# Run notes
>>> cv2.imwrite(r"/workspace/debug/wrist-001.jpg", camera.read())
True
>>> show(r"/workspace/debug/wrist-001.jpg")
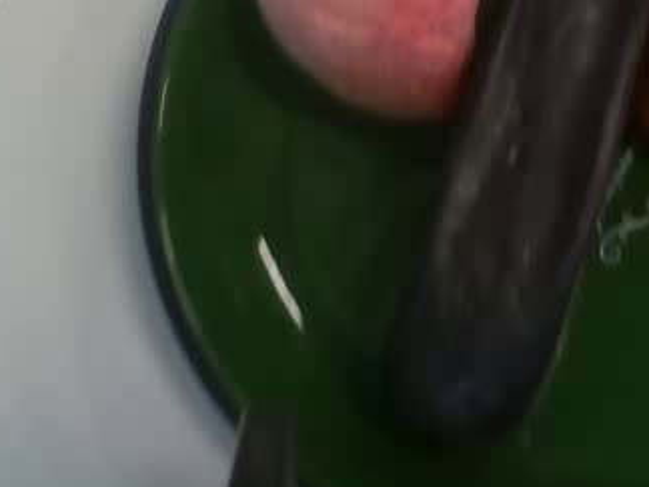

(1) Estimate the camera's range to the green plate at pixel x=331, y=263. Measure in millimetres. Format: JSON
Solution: {"estimate_mm": 331}
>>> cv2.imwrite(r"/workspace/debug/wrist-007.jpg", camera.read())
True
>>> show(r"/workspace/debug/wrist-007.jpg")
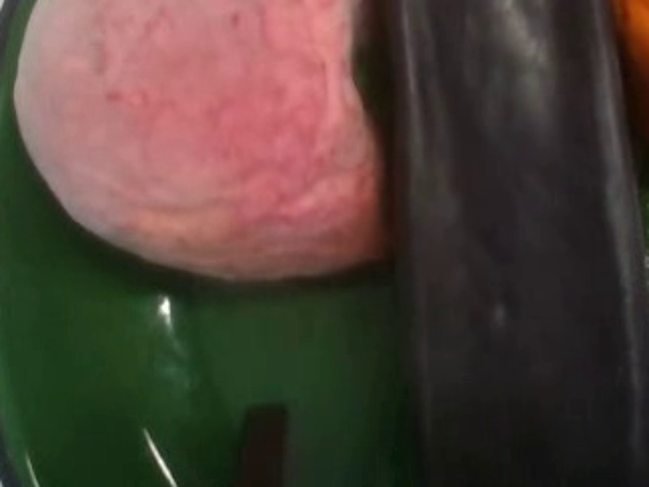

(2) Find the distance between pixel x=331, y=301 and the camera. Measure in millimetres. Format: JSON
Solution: {"estimate_mm": 239}
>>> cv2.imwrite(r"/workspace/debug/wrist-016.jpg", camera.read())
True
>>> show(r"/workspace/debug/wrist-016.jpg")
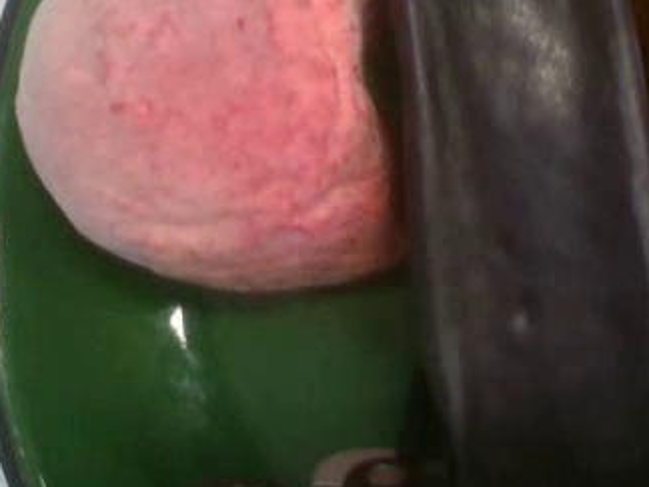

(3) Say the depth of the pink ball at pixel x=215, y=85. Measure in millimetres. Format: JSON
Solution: {"estimate_mm": 181}
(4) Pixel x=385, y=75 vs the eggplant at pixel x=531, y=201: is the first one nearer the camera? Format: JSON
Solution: {"estimate": false}
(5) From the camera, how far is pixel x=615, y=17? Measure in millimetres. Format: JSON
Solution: {"estimate_mm": 161}
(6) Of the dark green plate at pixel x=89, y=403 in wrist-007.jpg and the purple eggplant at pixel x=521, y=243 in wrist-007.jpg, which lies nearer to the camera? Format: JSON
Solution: {"estimate": "purple eggplant"}
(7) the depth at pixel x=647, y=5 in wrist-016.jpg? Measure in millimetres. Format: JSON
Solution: {"estimate_mm": 182}
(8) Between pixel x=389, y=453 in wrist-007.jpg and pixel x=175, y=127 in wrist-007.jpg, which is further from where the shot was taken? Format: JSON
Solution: {"estimate": "pixel x=389, y=453 in wrist-007.jpg"}
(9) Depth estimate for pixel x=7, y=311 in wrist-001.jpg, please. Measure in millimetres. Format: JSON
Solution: {"estimate_mm": 346}
